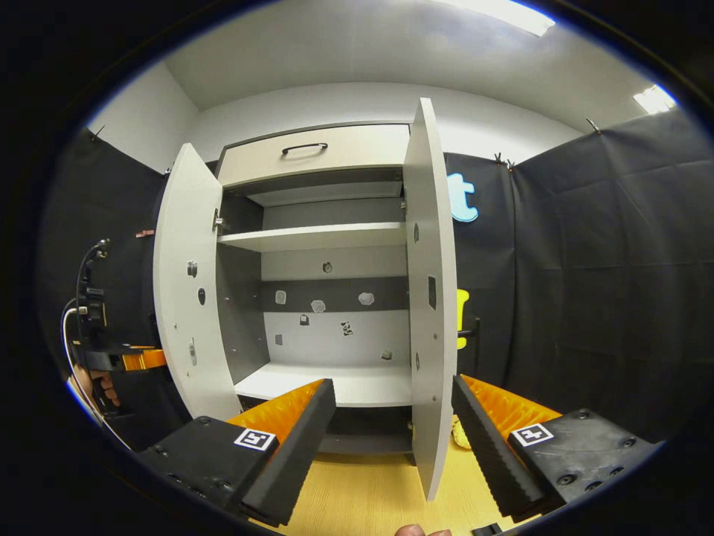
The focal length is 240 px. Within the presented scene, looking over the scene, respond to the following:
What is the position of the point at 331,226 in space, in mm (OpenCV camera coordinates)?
(-58, -102, 515)

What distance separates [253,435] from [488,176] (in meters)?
1.28

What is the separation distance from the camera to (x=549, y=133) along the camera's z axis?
1.04 m

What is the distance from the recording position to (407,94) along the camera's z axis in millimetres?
1086

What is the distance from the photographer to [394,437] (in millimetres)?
533

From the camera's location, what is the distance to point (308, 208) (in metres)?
0.77

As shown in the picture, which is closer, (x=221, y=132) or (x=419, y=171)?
(x=419, y=171)

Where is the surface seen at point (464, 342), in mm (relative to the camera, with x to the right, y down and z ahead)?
(470, 380, 934)

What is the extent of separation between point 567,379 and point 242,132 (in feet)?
6.99

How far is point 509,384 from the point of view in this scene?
0.89 m

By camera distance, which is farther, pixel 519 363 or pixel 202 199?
pixel 519 363

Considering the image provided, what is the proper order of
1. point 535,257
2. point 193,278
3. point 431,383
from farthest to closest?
point 535,257 → point 193,278 → point 431,383

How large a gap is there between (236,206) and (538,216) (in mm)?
1167

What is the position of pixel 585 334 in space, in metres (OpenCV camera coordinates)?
(0.845, 0.285, 0.548)

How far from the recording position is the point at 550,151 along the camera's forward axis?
2.312 feet

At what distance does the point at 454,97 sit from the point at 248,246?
156.1 cm

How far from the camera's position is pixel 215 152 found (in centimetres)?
104.8

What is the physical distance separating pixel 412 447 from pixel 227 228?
828 mm

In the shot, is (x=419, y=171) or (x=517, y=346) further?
(x=517, y=346)

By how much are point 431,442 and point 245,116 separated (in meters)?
1.78

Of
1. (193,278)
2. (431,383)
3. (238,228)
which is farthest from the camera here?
(238,228)

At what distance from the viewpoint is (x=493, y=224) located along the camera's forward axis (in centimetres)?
94.6

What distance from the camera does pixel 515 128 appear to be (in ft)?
3.43
